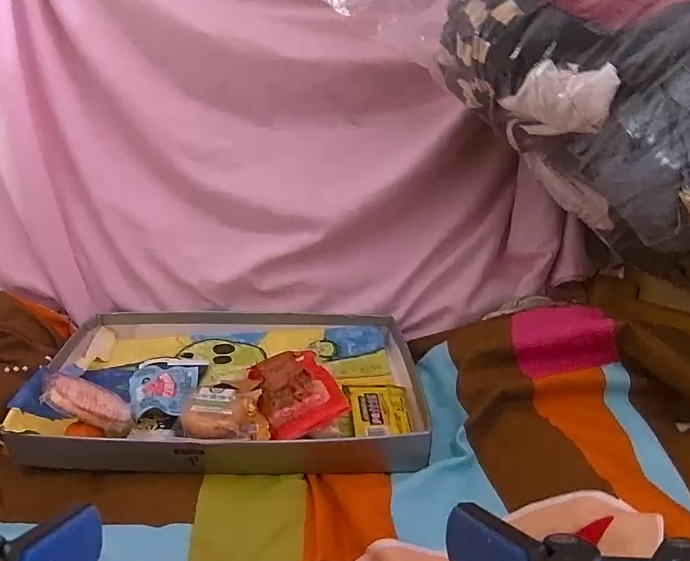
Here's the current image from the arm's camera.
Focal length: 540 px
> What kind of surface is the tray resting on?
It is resting on a multicoloured patchwork-patterned cloth.
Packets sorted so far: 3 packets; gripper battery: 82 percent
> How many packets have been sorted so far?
So far, 3 packets have been sorted.
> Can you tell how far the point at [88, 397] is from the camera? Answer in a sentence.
I'd estimate 38.4 cm.
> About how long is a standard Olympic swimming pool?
50 metres
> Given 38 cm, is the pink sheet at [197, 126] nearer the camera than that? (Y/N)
N
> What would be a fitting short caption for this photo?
Wrapped snacks in a shallow tray
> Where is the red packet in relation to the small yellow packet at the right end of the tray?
The red packet is just to the left of the small yellow packet.
